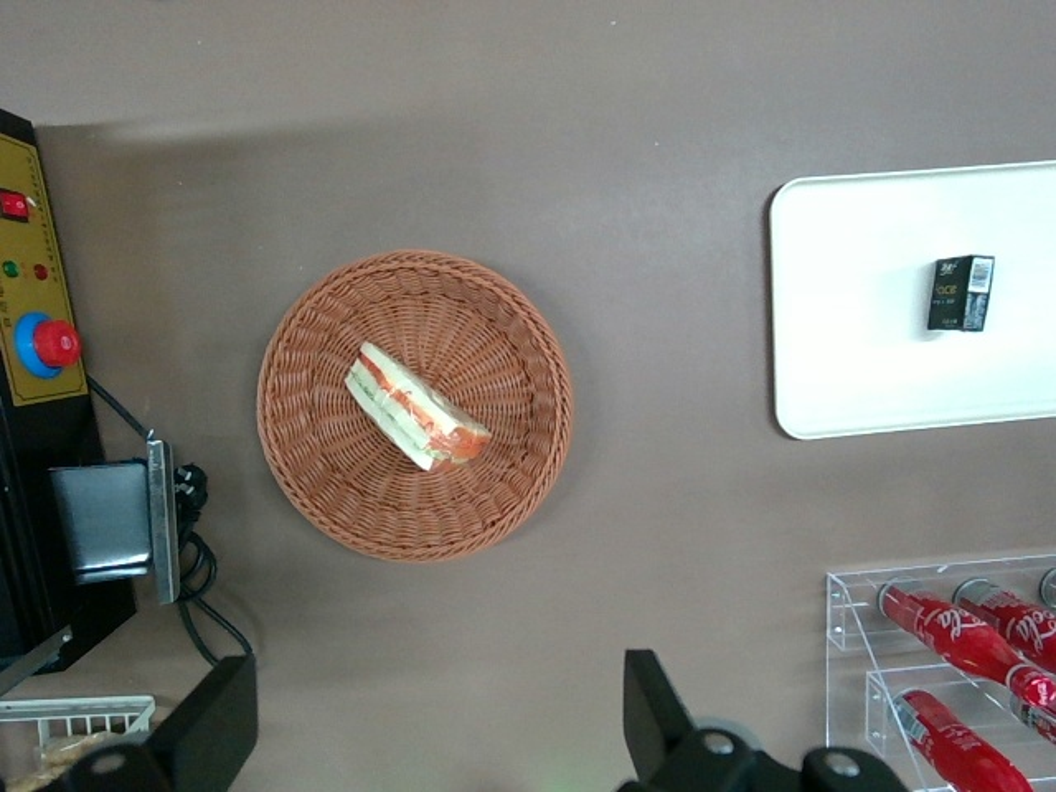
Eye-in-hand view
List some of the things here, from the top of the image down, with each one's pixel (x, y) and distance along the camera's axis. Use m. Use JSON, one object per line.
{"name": "white tray", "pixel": [853, 256], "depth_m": 0.654}
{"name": "small black box", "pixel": [959, 296], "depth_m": 0.618}
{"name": "round wicker basket", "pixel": [452, 320], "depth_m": 0.630}
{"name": "black yellow control box", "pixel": [47, 416], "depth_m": 0.549}
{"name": "wrapped sandwich", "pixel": [429, 429], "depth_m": 0.563}
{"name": "red bottle", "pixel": [1030, 629], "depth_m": 0.591}
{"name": "red bottle", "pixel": [962, 639], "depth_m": 0.573}
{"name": "clear plastic bin", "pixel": [870, 660], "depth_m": 0.704}
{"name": "white plastic basket", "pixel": [122, 715], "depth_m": 0.657}
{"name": "red bottle", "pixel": [966, 761], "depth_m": 0.551}

